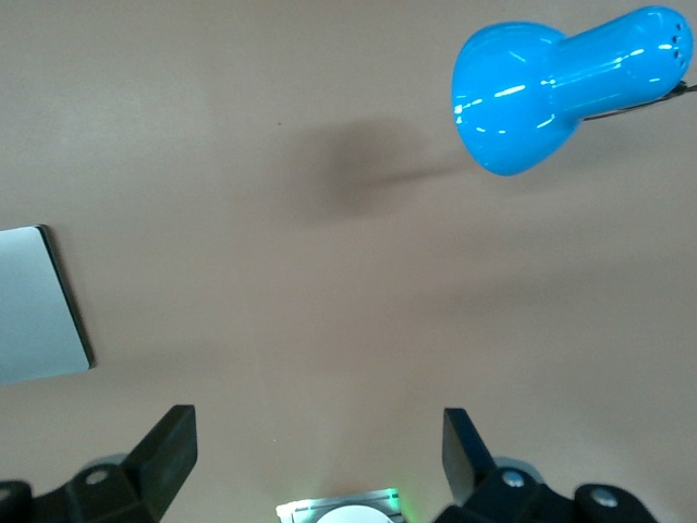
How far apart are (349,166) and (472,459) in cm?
48.0

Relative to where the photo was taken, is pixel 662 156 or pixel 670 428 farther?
pixel 670 428

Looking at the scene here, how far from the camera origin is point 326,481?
67.4 centimetres

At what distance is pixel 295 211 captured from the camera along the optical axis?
0.57 metres

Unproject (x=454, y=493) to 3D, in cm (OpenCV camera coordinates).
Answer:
(3.2, 7.1, 12.9)

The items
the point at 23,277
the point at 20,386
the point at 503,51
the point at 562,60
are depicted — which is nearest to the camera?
the point at 562,60

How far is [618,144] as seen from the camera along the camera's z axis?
0.57 m

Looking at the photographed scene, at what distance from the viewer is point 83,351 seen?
1.938ft

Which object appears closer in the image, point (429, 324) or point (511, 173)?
point (511, 173)

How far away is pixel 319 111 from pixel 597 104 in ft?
1.14

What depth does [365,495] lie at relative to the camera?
0.68m

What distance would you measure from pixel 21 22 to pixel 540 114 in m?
0.59

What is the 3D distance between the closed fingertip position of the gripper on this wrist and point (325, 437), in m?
0.54

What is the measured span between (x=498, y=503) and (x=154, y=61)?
0.59 meters

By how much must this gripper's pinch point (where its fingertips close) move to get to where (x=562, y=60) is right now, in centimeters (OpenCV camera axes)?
(14.7, -19.1, 10.6)

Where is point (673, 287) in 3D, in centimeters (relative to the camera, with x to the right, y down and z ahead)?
(48.0, 3.6, 62.2)

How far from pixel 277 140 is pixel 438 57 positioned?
0.755 ft

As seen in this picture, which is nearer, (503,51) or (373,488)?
(503,51)

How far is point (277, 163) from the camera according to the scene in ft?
1.81

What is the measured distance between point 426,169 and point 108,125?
0.41 meters

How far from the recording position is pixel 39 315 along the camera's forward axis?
1.883 feet

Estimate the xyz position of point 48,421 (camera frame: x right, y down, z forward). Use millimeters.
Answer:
(-452, 236, 623)

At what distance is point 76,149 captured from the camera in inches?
21.02

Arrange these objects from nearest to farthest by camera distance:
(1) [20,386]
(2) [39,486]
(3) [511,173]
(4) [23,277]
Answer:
(3) [511,173] → (4) [23,277] → (1) [20,386] → (2) [39,486]

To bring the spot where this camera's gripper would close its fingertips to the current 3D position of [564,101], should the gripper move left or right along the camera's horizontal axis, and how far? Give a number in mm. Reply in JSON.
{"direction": "right", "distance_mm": 153}

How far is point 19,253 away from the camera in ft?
1.81

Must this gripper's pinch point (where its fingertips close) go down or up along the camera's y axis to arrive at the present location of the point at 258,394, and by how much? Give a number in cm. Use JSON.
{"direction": "down", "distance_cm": 13.8}
